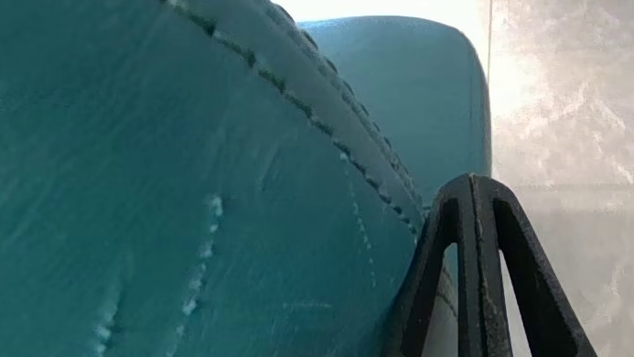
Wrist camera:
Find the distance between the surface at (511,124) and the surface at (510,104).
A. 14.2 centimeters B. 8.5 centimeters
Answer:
B. 8.5 centimeters
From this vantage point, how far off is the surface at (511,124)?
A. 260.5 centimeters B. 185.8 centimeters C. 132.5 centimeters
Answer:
C. 132.5 centimeters
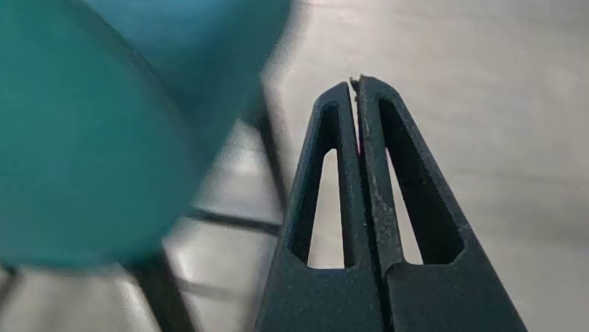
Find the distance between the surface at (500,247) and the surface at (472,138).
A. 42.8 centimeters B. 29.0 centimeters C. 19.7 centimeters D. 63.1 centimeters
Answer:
B. 29.0 centimeters
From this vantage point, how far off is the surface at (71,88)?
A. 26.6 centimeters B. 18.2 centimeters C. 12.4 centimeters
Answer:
A. 26.6 centimeters
